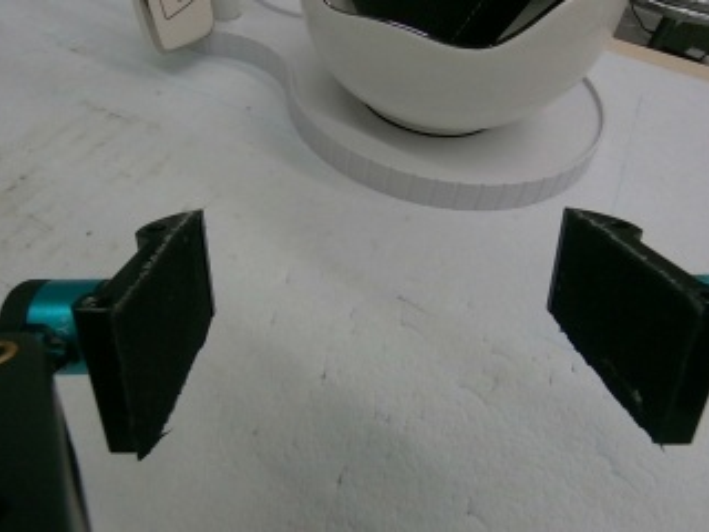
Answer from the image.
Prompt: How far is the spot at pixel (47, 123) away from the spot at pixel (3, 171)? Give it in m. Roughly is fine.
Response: ~0.04 metres.

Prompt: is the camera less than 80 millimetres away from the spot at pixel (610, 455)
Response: No.

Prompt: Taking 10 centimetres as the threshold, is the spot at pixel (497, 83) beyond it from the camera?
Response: Yes.

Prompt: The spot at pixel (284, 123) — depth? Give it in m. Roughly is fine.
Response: ~0.24 metres.

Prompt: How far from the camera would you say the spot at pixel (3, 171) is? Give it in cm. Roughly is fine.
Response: ~20 centimetres.

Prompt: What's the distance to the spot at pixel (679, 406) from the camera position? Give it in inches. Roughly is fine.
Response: ~3 inches.

